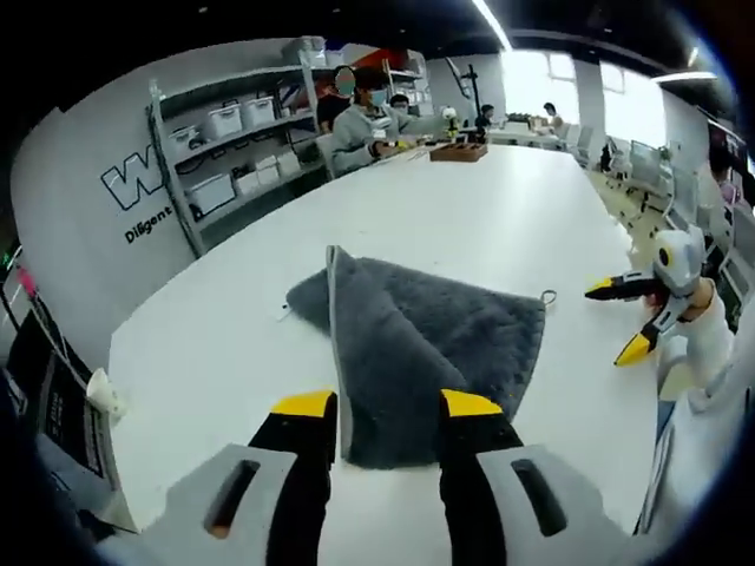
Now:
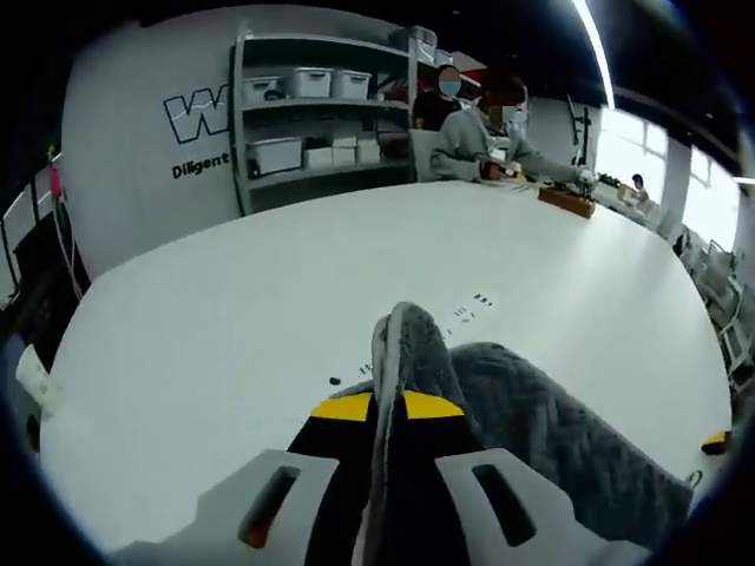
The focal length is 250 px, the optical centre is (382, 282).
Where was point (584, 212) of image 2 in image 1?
[471, 158]
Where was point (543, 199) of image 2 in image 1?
[435, 159]
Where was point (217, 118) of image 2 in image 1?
[151, 177]
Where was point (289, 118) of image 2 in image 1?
[212, 156]
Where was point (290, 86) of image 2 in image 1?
[208, 130]
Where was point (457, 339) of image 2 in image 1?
hidden
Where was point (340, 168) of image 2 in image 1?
[268, 186]
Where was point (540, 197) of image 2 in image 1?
[432, 158]
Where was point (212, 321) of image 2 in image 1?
[225, 300]
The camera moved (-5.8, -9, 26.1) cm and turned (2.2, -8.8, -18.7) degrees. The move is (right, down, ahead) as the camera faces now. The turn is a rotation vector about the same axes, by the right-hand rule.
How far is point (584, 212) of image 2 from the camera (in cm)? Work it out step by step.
In image 1: (471, 158)
Lens distortion: too large to triangulate
Depth by eye ≈ 74.4 cm
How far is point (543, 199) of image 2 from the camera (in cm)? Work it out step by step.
In image 1: (435, 159)
Lens distortion: too large to triangulate
Depth by eye ≈ 87.9 cm
